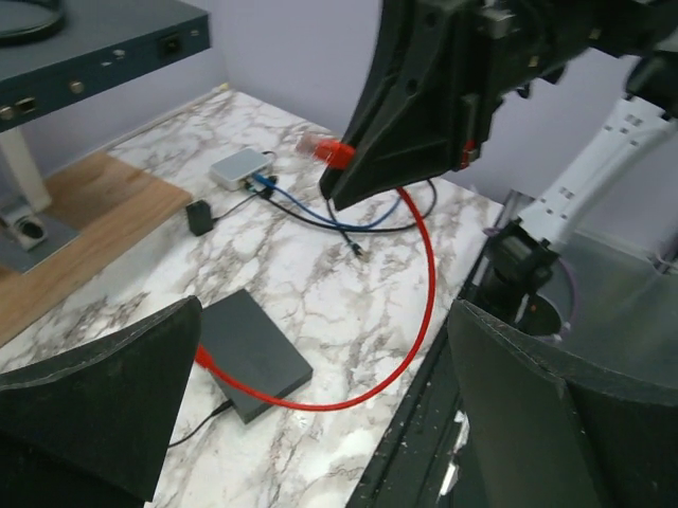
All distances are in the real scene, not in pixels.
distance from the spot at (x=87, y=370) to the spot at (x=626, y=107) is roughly 0.554 m
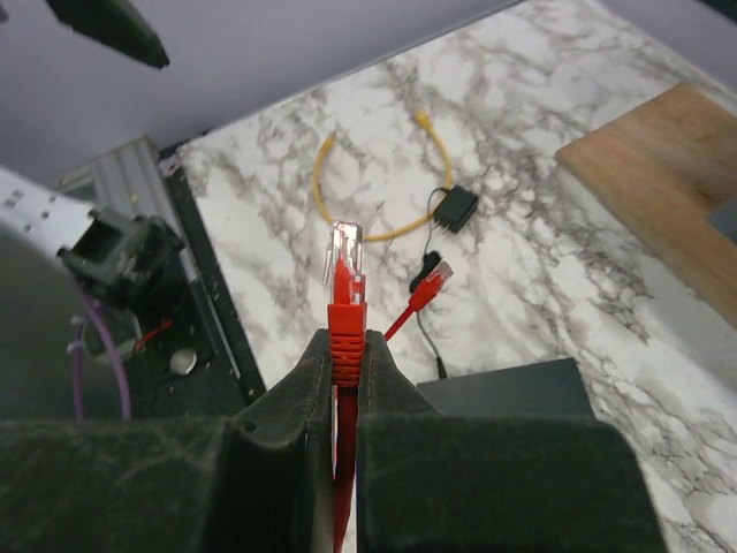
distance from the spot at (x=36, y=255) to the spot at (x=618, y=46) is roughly 0.884 m
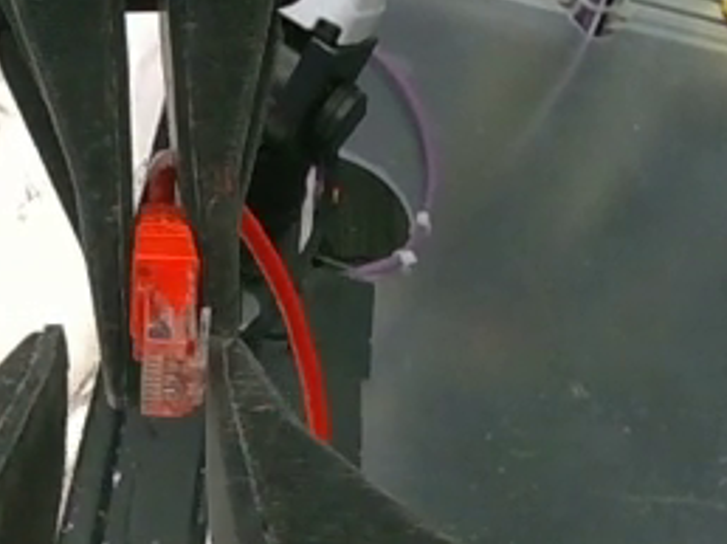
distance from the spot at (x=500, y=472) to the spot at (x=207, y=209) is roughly 0.448 m
